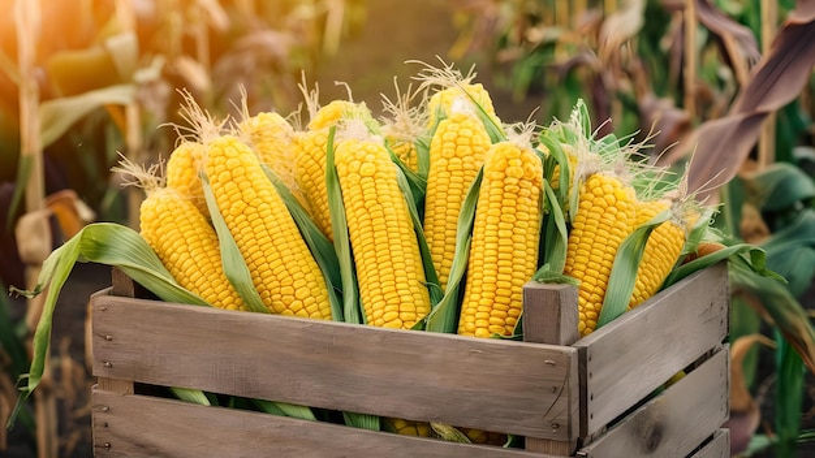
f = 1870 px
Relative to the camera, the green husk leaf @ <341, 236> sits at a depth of 1.36 metres.
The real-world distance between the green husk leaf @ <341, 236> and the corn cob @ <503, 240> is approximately 0.13 metres.
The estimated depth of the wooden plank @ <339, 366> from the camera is 1.28 metres.
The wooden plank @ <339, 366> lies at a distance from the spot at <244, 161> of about 0.17 metres.
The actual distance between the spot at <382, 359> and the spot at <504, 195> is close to 0.14 metres.
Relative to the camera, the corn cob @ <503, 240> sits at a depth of 1.28 metres.
